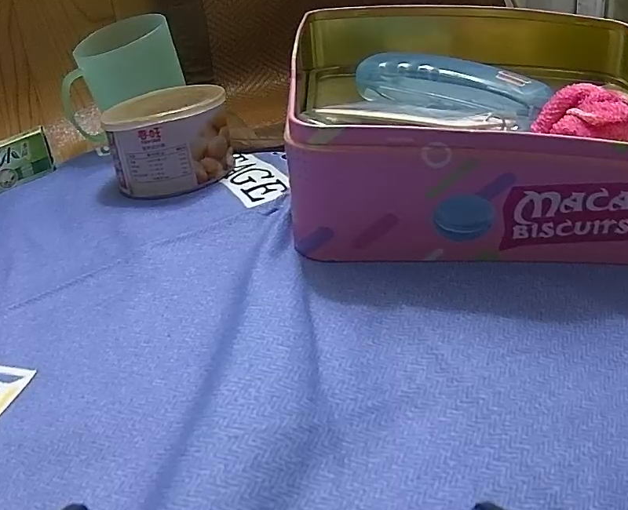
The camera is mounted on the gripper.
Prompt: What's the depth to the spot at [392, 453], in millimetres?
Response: Estimated at 188 mm.

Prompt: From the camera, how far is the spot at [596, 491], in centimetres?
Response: The spot at [596, 491] sits about 16.9 cm away.

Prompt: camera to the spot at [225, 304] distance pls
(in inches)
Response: About 10.1 in.

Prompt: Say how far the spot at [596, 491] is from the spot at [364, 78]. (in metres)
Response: I'd say 0.320 m.

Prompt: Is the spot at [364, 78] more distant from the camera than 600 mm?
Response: No.

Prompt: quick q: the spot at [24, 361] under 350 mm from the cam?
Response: Yes.

